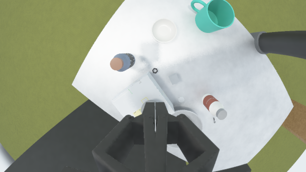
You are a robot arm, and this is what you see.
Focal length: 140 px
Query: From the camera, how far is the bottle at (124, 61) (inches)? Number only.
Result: 12.6
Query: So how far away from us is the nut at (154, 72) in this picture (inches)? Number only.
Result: 16.9
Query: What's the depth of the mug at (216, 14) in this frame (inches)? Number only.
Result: 14.5
